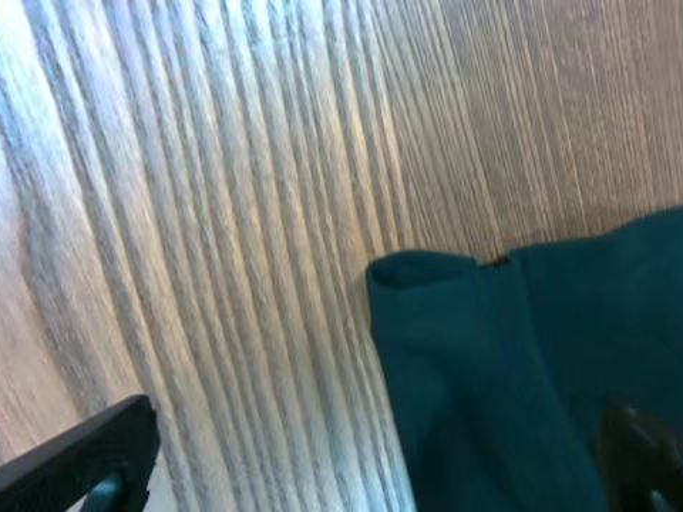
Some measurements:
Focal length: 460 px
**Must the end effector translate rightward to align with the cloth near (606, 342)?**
Yep

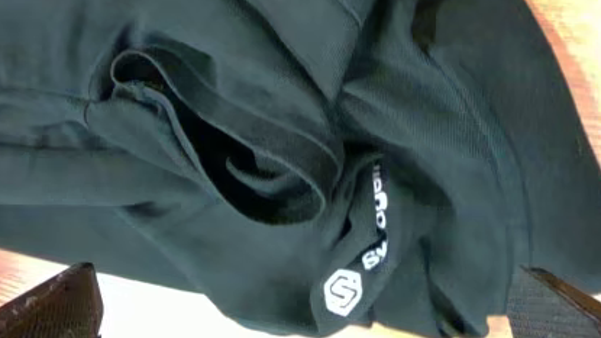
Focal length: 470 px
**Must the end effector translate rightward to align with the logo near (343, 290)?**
Yep

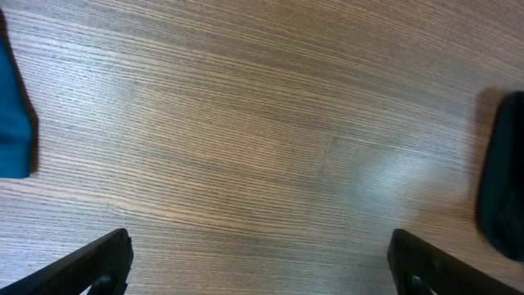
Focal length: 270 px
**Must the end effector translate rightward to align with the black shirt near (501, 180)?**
Yep

